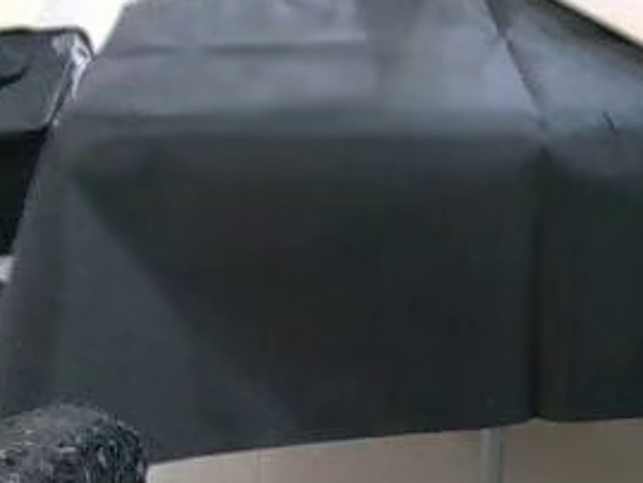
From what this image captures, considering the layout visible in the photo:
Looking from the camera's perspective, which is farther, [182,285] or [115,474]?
[182,285]

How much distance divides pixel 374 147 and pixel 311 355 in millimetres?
68

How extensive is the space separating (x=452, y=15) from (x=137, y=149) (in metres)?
0.150

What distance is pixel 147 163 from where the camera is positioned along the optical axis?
0.306 metres

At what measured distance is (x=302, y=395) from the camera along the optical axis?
0.314m

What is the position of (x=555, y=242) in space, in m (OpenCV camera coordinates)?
(0.072, 0.001, 0.295)

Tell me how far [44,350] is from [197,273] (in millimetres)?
57

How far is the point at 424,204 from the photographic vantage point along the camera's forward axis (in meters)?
0.297

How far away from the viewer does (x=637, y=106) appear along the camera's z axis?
0.307 meters

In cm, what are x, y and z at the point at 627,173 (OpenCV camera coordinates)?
(9.2, -2.0, 28.9)

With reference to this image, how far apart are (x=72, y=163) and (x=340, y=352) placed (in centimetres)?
10.2

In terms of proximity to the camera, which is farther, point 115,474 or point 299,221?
point 299,221

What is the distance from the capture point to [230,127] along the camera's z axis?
1.034ft

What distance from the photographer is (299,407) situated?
1.033ft

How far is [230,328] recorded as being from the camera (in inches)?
12.17

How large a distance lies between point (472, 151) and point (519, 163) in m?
0.015

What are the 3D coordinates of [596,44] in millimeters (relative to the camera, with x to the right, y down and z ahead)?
(101, -72, 359)

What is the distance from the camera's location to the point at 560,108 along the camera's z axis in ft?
1.016

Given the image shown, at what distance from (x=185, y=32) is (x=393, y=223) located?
0.459ft

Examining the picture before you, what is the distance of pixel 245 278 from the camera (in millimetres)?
305

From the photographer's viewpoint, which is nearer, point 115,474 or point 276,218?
point 115,474
